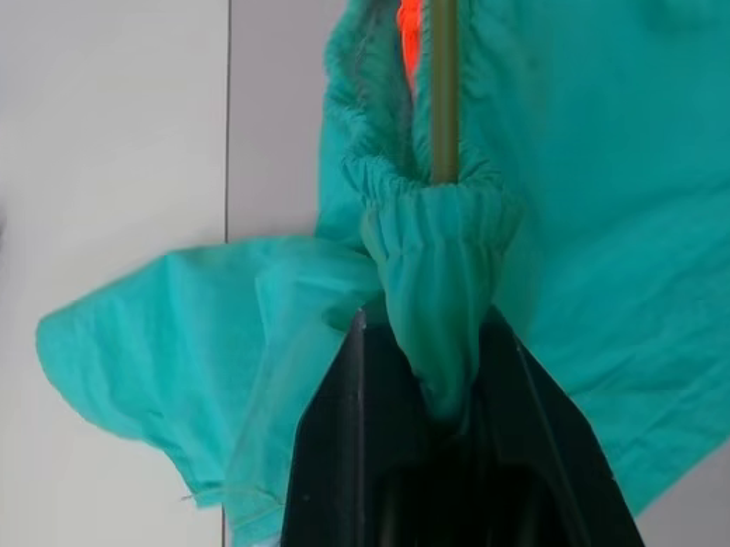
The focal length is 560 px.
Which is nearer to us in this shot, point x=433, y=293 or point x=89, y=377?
point x=433, y=293

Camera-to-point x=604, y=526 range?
roughly 5.8 cm

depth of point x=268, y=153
roughly 29.9 cm

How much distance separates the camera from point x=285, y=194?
roughly 29.1 cm

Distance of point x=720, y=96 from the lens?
roughly 22.8 cm

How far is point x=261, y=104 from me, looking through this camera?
roughly 30.5 cm

